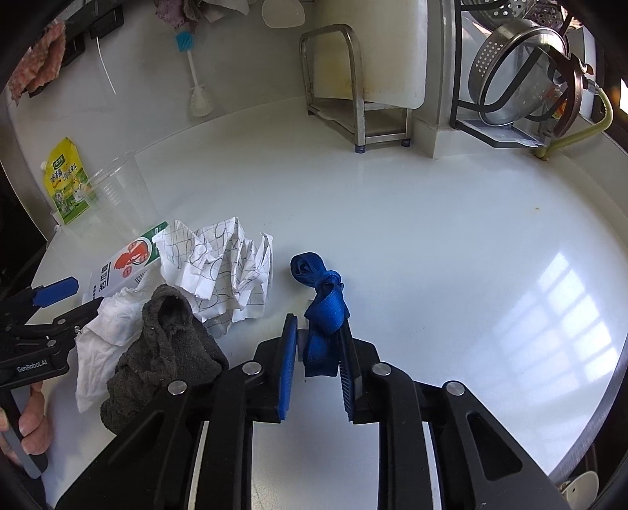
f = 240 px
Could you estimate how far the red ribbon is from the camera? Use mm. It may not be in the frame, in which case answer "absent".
absent
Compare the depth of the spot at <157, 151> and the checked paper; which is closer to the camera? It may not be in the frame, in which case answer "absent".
checked paper
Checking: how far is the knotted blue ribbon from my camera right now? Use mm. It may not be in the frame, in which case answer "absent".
108
